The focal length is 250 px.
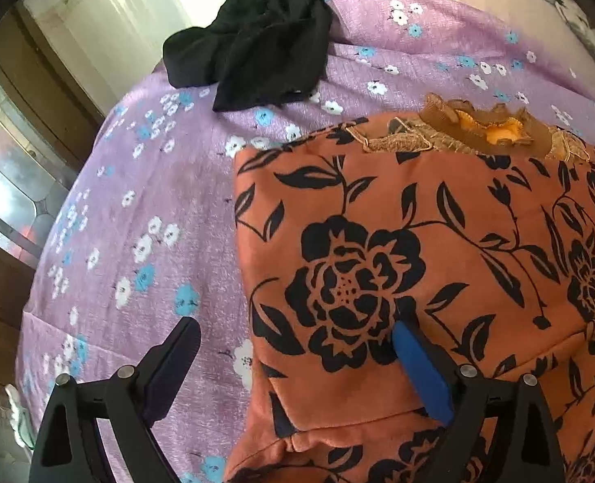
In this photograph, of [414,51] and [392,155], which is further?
[414,51]

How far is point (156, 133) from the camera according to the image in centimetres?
28.4

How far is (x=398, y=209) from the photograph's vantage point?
12.2cm

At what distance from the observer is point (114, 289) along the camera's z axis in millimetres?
175

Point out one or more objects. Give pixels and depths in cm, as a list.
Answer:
- crumpled black garment [254, 43]: 23.0 cm
- purple floral bedsheet [140, 197]: 22.5 cm

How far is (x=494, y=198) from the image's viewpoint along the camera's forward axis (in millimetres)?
114

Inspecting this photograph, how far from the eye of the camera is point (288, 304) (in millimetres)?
110

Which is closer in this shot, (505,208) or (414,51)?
(505,208)

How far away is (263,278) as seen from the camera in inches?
4.59

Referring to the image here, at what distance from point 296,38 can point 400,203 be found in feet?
0.959

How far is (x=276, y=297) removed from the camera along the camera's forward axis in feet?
0.367

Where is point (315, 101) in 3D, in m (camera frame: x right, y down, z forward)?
(0.019, -0.143, 0.226)

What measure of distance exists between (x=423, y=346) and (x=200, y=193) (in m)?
0.194

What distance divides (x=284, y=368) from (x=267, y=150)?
5.25 inches

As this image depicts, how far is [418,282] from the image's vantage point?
102 millimetres

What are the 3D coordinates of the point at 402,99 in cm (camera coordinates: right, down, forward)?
(10.3, -14.0, 20.1)

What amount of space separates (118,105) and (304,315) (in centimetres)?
61.5

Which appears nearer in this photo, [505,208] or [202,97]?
[505,208]
